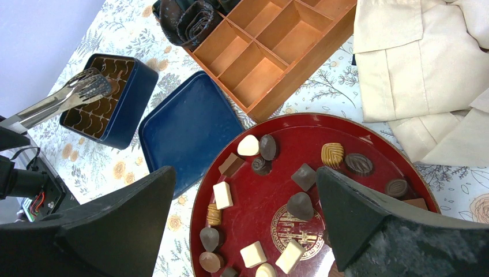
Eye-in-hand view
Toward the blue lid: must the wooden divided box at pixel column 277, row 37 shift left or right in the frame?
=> left
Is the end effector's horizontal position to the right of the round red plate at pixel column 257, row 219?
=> No
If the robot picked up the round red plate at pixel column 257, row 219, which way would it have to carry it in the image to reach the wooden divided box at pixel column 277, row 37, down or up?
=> up
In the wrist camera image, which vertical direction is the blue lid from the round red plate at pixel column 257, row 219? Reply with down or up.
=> up
